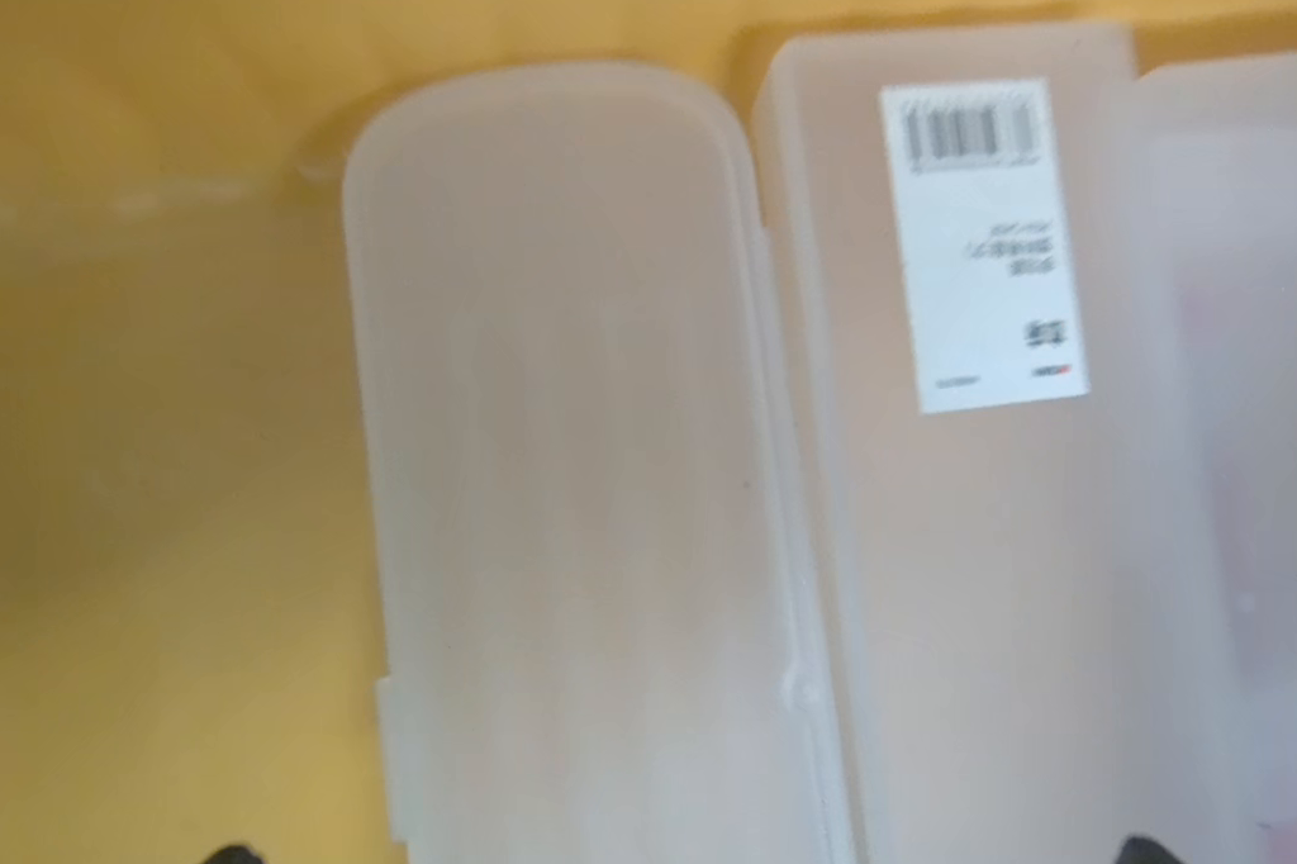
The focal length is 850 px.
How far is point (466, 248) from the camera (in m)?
0.15
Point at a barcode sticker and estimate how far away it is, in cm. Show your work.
Location: (994, 317)
Edges: (963, 84), (1005, 405)
Span in the image = √((1005 − 963)² + (405 − 84)²) = 324 px
Actual span ≈ 5.6 cm
Depth = focal length × actual span ÷ span in the image = 850 × 5.6 ÷ 324 = 14.7 cm
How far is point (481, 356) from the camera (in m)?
0.15
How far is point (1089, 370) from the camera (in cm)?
15.8
